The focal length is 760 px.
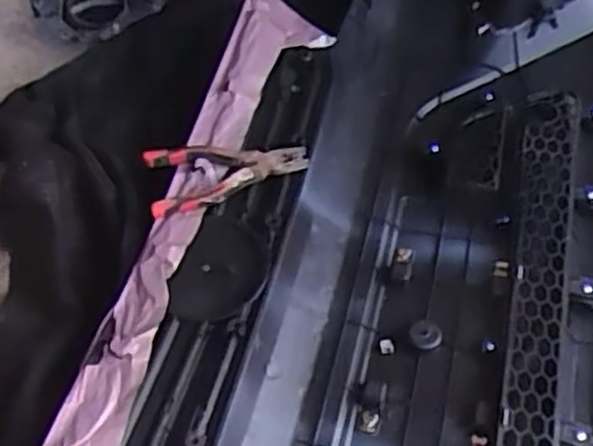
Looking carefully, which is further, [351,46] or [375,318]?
[351,46]

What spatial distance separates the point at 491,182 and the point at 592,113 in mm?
187

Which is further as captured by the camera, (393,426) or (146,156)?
(146,156)

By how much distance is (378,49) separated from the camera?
3.577 ft

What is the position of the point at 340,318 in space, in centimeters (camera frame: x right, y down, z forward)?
(5.1, 11.1, 88.0)

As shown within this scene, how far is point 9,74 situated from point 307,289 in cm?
74.2

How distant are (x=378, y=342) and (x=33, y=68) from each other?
790 mm

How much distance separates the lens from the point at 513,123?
102.5cm

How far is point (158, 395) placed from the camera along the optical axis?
76.6cm

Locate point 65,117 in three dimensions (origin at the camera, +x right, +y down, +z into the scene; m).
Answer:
(-0.317, -0.145, 1.042)

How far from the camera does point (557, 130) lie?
1.006m

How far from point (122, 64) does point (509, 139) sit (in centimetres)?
57.9

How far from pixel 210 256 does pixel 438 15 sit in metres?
0.523

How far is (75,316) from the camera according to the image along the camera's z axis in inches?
31.92

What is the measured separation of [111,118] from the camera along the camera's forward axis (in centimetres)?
107.7

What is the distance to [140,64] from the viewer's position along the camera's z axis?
1.147 m

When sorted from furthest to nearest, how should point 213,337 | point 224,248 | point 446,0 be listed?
point 446,0 > point 224,248 > point 213,337

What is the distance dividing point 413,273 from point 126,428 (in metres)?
0.385

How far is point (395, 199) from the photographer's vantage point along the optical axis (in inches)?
38.94

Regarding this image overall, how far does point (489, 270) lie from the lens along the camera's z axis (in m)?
0.906

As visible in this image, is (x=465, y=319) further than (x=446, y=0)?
No

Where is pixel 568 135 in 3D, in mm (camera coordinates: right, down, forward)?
(347, -111, 1002)

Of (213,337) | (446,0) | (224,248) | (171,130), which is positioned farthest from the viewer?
(446,0)
